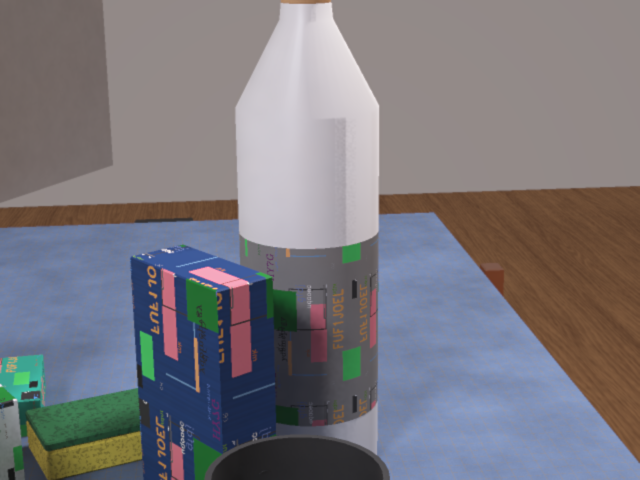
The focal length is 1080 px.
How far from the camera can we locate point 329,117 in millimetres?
619

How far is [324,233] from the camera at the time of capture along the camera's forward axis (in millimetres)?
637

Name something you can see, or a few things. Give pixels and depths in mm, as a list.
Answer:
- bottle (314, 222): 634 mm

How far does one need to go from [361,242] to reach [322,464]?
6.69 inches

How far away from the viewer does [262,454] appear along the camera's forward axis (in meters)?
0.518

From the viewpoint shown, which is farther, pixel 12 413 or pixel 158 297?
pixel 12 413

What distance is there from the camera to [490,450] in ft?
2.371

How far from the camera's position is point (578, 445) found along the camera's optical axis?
0.729 m

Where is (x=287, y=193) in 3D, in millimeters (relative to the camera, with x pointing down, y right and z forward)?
(-27, -19, 631)

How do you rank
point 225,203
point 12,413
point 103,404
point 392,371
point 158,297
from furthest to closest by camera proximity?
1. point 225,203
2. point 392,371
3. point 103,404
4. point 12,413
5. point 158,297

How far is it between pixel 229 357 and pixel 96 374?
320 millimetres

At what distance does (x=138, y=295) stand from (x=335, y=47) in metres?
0.184

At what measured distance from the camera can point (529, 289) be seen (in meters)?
3.854

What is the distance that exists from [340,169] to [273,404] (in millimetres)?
142

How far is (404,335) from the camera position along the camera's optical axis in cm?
92.9

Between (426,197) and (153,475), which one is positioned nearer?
(153,475)

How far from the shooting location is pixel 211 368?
1.863ft

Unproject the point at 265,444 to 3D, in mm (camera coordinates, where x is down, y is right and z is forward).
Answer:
(98, -26, 517)
